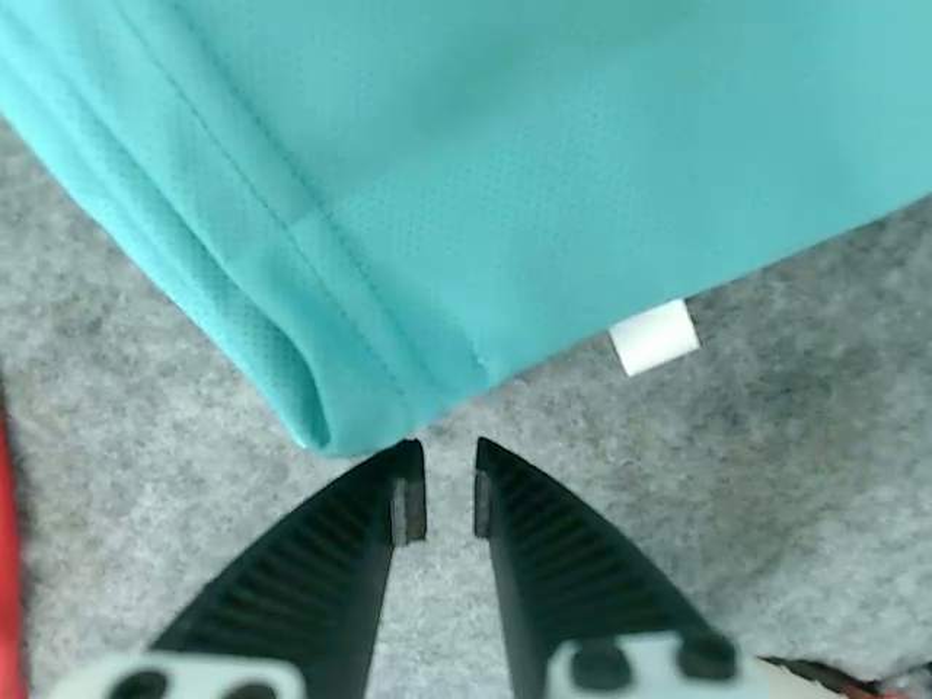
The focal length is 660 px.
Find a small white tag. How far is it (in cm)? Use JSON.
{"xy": [654, 340], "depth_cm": 12.6}
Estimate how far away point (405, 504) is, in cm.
11.5
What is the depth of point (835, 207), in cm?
11.3
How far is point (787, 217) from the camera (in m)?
0.114
